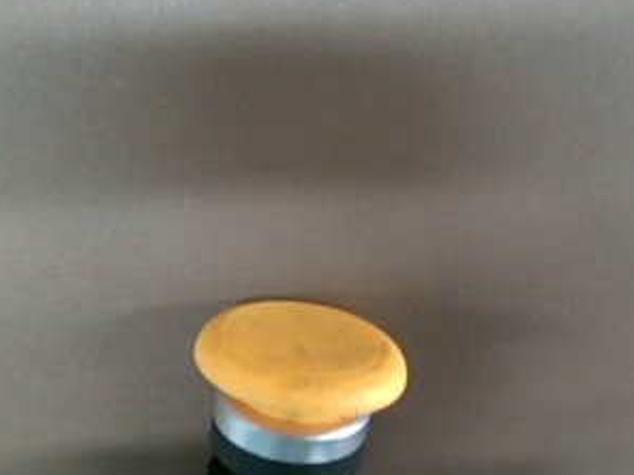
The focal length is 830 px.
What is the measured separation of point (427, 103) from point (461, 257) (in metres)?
0.03

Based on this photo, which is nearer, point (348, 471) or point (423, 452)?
point (348, 471)

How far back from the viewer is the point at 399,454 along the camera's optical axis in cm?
17.7

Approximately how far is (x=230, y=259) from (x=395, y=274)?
0.108 feet

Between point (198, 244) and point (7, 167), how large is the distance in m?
0.04

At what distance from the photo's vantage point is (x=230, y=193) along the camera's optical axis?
16.2cm

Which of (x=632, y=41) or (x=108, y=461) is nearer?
(x=632, y=41)

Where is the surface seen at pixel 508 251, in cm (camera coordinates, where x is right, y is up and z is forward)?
(3.8, -0.3, 16.5)

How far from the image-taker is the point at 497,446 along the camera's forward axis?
0.18 meters

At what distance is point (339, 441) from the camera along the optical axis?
14.7 cm

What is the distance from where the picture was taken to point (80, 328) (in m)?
0.17

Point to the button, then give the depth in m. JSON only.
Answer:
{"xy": [292, 407], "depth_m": 0.141}

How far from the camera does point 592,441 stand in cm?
17.6

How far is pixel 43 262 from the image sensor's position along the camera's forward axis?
0.546ft

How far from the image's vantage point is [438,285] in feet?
0.55

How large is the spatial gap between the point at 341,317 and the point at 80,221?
0.05 m

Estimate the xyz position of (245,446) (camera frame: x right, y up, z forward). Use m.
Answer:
(-0.013, -0.037, 0.147)
